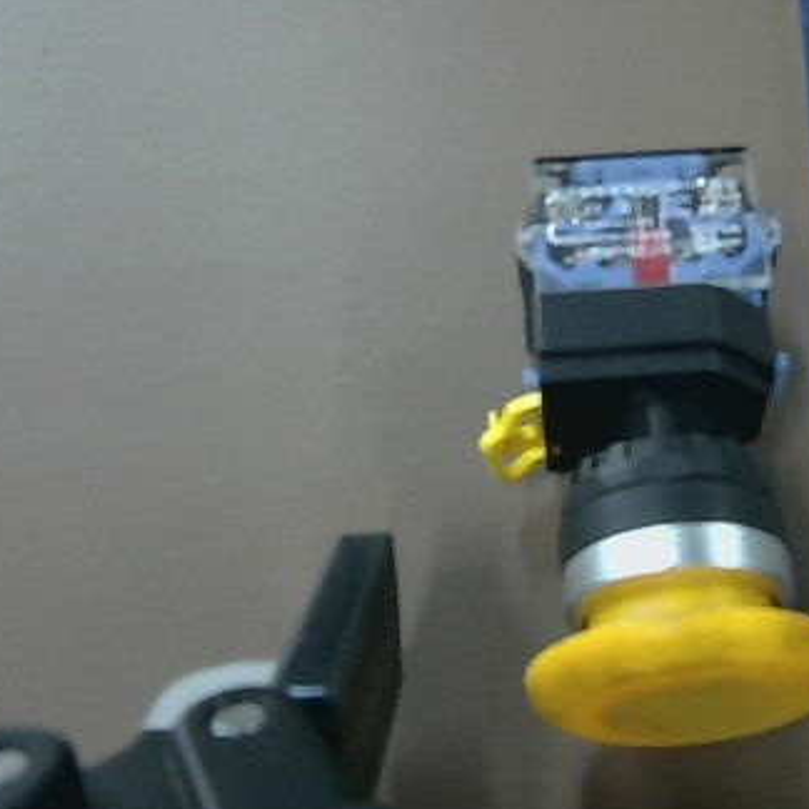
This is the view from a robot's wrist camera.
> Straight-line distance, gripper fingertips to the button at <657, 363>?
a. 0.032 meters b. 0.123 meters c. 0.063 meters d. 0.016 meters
a. 0.032 meters
